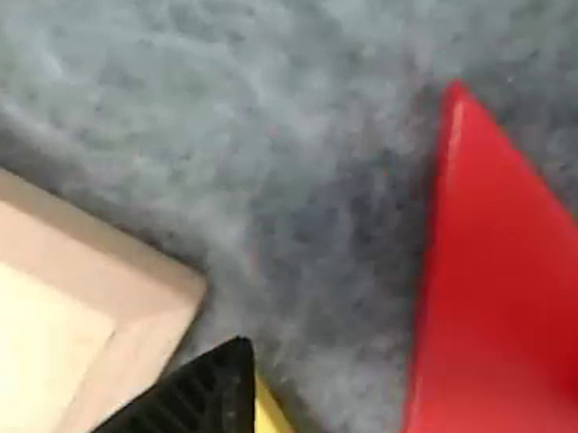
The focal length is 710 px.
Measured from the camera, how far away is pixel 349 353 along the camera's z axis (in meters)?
0.123

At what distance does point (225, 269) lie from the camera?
0.388ft

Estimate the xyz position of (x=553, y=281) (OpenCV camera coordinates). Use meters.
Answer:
(0.042, 0.010, 0.111)

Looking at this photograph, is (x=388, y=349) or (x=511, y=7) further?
(x=388, y=349)

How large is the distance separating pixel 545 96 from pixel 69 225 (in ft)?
0.244

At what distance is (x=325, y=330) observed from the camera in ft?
0.399

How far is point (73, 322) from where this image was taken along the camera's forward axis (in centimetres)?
12.0

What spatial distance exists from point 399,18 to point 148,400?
0.217ft

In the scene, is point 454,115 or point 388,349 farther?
point 388,349

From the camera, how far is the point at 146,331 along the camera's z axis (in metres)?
0.113

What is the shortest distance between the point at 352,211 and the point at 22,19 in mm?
57

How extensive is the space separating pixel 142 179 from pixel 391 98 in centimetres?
4.1

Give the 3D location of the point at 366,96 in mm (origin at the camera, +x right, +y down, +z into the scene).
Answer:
(12, -18, 107)

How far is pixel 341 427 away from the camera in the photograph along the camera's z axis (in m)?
0.129

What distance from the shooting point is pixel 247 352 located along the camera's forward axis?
0.117 metres

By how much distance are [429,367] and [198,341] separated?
40 millimetres

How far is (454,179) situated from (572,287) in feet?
0.089

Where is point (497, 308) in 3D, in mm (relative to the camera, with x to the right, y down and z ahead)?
(33, 15, 112)

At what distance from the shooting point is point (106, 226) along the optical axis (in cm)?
11.4

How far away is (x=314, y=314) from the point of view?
121 mm
